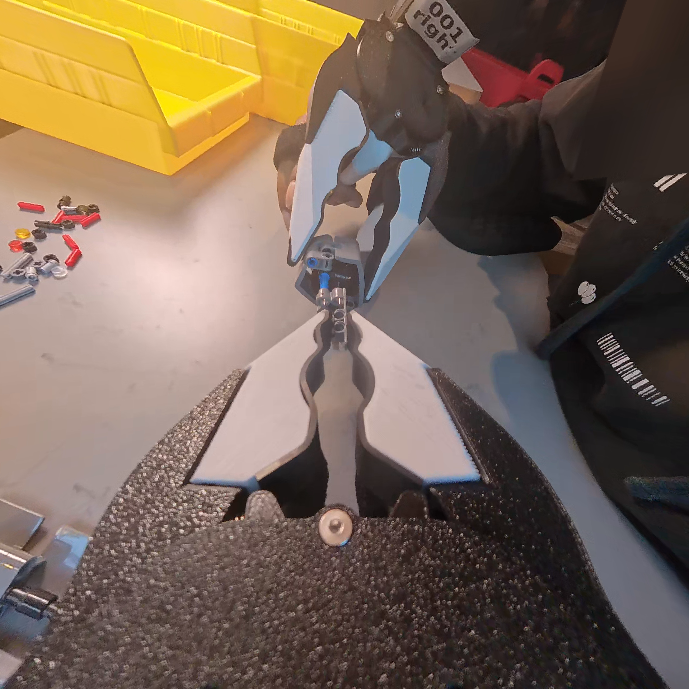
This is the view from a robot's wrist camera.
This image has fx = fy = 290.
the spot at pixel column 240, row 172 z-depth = 330 mm
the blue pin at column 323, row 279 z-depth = 162 mm
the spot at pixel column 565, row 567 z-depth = 51 mm
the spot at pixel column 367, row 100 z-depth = 175 mm
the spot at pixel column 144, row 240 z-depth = 241 mm
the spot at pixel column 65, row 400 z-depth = 161 mm
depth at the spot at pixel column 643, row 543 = 181 mm
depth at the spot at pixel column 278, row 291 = 240 mm
